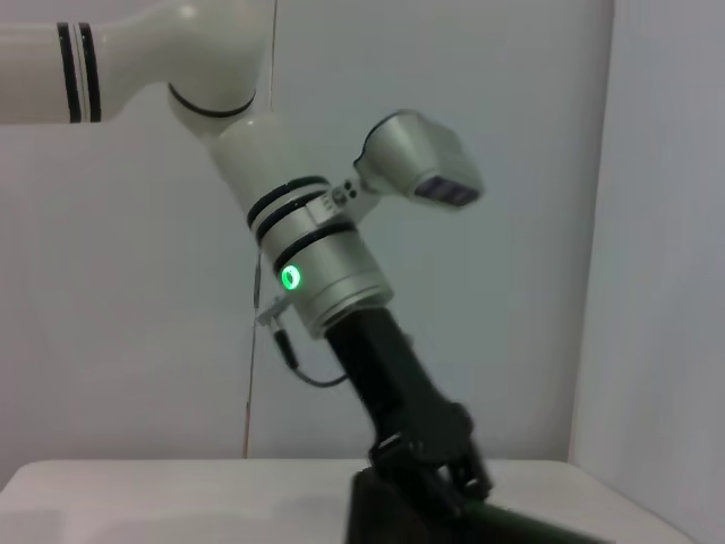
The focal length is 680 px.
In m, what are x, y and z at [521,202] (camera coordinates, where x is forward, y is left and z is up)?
(0.762, -0.168, 0.081)

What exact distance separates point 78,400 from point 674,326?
0.580 meters

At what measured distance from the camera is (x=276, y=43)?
67.7 cm

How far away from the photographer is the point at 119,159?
654mm

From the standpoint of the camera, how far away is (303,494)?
655mm

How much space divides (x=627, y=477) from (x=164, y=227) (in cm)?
54.0

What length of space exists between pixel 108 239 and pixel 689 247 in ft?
1.809

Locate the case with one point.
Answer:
[385,511]

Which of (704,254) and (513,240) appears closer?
(704,254)

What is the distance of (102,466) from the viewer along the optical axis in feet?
2.220

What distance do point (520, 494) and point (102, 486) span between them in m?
0.404

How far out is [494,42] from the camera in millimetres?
732

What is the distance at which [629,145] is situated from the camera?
73.6 cm

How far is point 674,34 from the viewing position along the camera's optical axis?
679 mm

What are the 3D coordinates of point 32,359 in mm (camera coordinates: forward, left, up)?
(657, 320, -80)

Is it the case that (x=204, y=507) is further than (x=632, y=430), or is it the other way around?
(x=632, y=430)

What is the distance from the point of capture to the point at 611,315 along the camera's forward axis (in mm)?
754

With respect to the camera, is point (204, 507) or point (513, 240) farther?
point (513, 240)
